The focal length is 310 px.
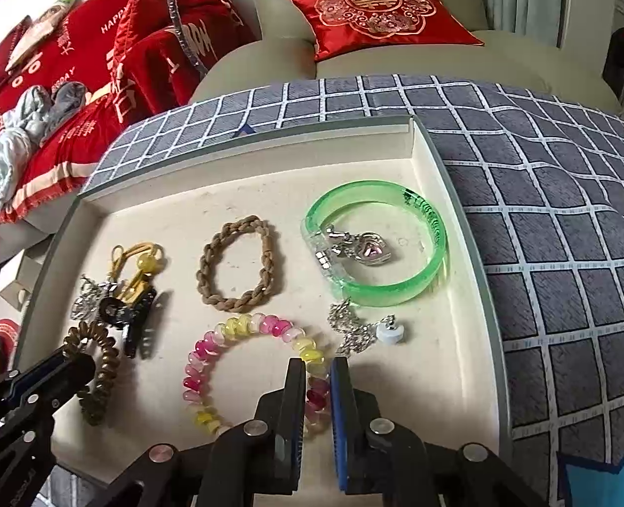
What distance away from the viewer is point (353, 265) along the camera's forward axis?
0.16 m

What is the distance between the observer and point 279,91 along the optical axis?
303 millimetres

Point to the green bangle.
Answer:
[377,249]

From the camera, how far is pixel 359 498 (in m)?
0.10

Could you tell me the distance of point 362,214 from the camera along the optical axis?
0.583 ft

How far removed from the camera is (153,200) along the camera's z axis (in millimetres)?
230

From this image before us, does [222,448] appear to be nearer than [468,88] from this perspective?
Yes

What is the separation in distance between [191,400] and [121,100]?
79.9 cm

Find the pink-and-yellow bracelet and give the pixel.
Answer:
(243, 329)

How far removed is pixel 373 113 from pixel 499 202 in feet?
0.45

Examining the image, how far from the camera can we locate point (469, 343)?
0.12m

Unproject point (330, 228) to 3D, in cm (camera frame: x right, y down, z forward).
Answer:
(1.0, -1.3, 16.3)

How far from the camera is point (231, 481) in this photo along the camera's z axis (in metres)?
0.05

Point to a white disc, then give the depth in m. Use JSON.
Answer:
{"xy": [391, 334], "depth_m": 0.129}

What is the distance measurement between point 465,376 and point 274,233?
0.13 metres

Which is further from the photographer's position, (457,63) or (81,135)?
(81,135)

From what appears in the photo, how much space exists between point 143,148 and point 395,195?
0.29 m

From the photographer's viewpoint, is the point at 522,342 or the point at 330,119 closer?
the point at 522,342

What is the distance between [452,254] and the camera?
0.14 m

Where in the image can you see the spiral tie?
(98, 365)

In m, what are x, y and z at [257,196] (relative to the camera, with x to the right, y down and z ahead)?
(-0.036, -0.039, 0.203)
